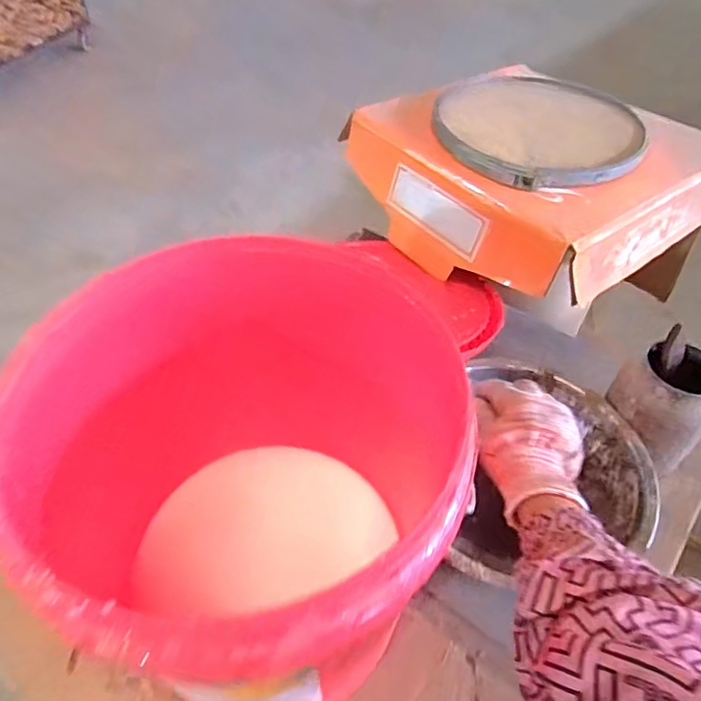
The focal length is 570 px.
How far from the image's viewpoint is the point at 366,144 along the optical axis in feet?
2.868

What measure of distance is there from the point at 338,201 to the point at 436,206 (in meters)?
1.399

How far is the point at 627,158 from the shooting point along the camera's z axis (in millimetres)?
777

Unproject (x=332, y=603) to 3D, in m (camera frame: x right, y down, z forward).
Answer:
(-0.009, 0.123, 0.276)

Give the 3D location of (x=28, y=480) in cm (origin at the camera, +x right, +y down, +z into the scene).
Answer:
(-20.8, 8.4, 36.5)

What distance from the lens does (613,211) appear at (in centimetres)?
71.0

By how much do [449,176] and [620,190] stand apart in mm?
227

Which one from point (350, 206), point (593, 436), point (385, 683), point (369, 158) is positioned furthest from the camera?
point (350, 206)

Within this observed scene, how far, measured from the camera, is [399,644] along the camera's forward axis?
1.810 feet

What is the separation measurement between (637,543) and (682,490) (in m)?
0.137

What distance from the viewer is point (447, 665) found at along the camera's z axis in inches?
21.31

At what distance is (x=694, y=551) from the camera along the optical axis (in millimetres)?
1705

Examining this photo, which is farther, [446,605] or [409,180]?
[409,180]

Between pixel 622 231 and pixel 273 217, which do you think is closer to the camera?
pixel 622 231

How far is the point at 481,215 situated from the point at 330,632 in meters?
0.597

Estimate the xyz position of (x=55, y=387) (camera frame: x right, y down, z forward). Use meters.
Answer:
(-0.209, 0.026, 0.399)

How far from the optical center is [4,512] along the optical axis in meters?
0.301

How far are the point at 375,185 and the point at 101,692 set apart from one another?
73.1cm

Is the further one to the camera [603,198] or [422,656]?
[603,198]

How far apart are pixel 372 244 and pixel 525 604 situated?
61.2cm

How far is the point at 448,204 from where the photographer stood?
0.786m

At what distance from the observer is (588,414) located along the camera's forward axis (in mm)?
676

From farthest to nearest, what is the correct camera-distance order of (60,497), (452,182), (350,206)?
1. (350,206)
2. (452,182)
3. (60,497)
